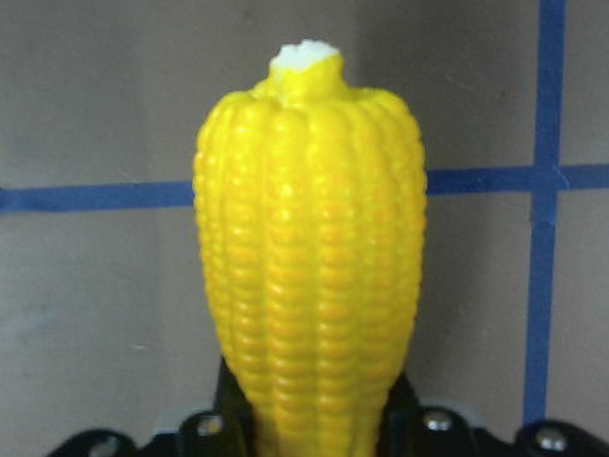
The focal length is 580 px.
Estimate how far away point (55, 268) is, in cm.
22.8
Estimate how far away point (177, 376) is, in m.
0.238
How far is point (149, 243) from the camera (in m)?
0.227
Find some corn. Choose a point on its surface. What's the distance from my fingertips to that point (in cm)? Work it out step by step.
Where the fingertips would meet: pixel (306, 375), depth ≈ 16.0 cm
Corn: pixel (308, 163), depth ≈ 10.5 cm
Forward = object depth - fingertip depth = 10.5 - 16.0 = -5.5 cm
Right of the fingertips ≈ -0.4 cm
Down from the fingertips ≈ -5.8 cm
Straight-line distance = √(forward² + right² + down²) = √((-5.5)² + (-0.4)² + (-5.8)²) = 8.0 cm
